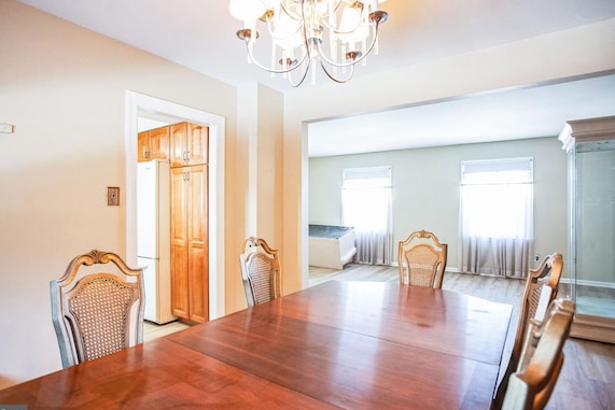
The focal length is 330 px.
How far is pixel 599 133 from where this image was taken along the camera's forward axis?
3.34 metres

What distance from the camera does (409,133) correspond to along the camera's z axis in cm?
552

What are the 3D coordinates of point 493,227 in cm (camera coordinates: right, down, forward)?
(341, 41, 626)

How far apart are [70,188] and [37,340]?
93cm

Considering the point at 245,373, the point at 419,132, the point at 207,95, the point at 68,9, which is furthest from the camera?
the point at 419,132

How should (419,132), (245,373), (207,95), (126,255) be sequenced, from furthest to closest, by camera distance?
(419,132) → (207,95) → (126,255) → (245,373)

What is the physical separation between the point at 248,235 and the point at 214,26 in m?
1.87

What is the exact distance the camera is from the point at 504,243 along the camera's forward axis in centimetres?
617

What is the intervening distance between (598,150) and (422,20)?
9.33 ft

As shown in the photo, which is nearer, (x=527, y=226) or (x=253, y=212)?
(x=253, y=212)

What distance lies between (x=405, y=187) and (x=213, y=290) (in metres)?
5.03

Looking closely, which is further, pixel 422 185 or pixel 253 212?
pixel 422 185

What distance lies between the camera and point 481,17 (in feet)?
6.87

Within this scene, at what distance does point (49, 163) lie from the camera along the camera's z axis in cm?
200

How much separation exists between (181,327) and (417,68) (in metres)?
3.42

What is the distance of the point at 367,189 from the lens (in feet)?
24.7

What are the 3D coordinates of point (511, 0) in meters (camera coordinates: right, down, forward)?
(1.16, -1.16, 1.92)

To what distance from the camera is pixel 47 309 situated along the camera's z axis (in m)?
1.99

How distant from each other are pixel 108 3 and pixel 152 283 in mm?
2666

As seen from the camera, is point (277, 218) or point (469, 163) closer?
point (277, 218)

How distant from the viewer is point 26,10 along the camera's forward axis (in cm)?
189

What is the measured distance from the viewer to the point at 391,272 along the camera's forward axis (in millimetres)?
6558

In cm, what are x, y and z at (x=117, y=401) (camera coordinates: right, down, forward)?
(-52, 54, 91)
